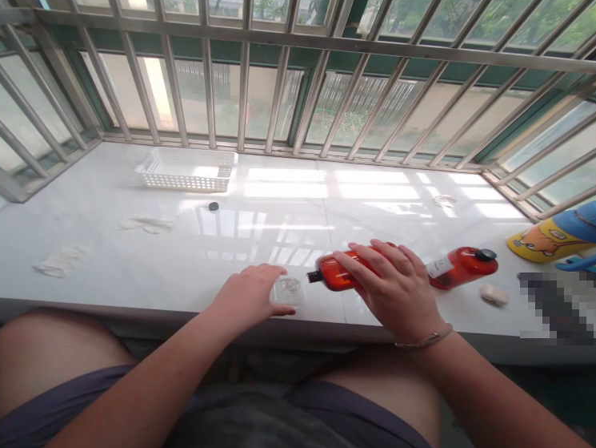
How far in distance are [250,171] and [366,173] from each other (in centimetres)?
39.6

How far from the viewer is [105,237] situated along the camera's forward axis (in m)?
0.503

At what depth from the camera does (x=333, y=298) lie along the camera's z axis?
0.522 metres

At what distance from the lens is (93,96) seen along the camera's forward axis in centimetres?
65.3

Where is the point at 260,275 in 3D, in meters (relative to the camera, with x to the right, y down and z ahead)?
(-0.062, 0.108, 0.405)

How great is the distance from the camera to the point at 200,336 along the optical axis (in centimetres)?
32.3

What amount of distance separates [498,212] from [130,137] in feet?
4.129

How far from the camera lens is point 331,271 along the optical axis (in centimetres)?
41.9

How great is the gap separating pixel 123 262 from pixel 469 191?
104.5cm

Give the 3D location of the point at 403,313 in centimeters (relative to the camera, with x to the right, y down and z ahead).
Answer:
(12.9, 14.6, 35.5)

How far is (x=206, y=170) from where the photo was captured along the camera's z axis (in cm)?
72.7

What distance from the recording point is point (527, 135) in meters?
0.877

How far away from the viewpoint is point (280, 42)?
0.519m

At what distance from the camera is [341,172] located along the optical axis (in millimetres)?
838

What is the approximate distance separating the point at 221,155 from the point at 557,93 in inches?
38.50

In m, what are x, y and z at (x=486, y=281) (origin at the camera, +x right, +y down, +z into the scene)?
(0.401, 0.159, 0.632)

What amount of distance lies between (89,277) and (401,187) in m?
0.898

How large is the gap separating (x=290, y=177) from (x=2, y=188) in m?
0.740
